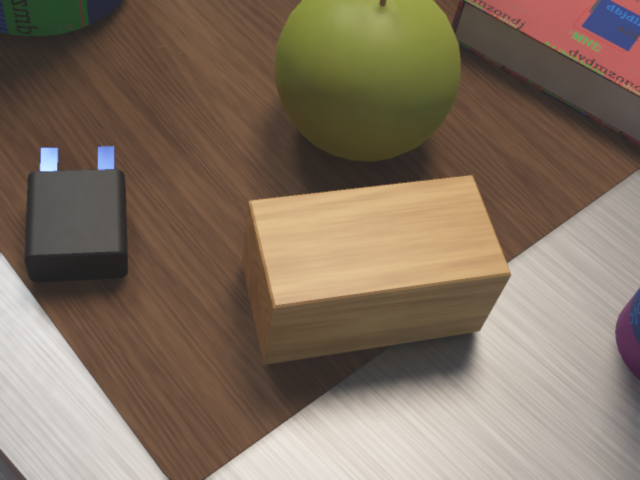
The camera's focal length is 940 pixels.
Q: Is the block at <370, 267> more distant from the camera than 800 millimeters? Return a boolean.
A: False
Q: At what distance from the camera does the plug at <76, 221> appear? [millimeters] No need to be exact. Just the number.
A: 350
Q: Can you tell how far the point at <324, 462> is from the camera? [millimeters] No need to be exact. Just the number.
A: 332
